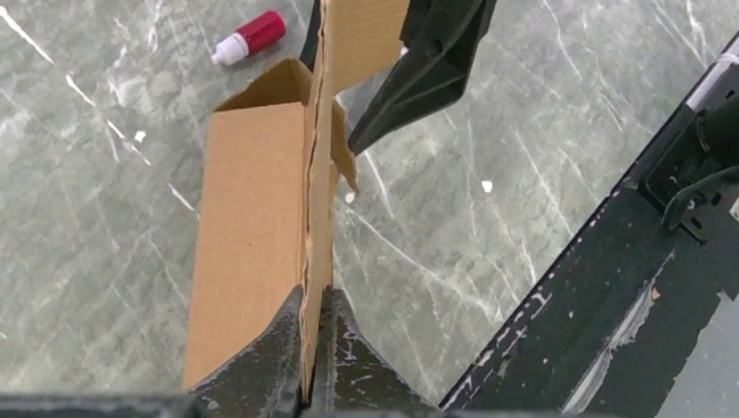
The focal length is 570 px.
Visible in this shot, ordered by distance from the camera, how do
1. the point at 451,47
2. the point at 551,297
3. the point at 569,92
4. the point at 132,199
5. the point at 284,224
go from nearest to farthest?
1. the point at 284,224
2. the point at 451,47
3. the point at 132,199
4. the point at 551,297
5. the point at 569,92

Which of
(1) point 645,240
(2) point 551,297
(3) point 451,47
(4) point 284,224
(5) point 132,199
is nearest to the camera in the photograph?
(4) point 284,224

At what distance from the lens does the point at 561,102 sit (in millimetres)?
481

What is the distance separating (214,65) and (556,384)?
1.045 feet

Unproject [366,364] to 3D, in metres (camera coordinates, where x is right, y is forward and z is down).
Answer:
(0.000, 0.092, 0.025)

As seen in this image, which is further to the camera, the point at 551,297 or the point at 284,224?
the point at 551,297

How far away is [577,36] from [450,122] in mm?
170

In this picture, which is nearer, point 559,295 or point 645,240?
point 559,295

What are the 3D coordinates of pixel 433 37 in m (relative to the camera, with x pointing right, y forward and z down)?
(0.031, 0.286, -0.084)

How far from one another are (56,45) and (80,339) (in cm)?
19.6

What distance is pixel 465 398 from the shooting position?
358 mm

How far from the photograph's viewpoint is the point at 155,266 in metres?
0.336

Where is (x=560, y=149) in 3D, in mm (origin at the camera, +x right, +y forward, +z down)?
(151, 461, -47)

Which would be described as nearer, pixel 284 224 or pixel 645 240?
pixel 284 224

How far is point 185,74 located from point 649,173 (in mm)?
364

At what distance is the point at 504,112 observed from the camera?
18.10 inches

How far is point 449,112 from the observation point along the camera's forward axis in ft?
1.455

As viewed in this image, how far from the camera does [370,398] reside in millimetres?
77

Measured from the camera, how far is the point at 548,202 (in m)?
0.437

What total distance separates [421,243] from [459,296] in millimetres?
44

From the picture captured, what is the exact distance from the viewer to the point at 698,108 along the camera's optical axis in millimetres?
522

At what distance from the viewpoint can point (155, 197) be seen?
35.2 centimetres

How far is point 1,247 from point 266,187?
17.1cm
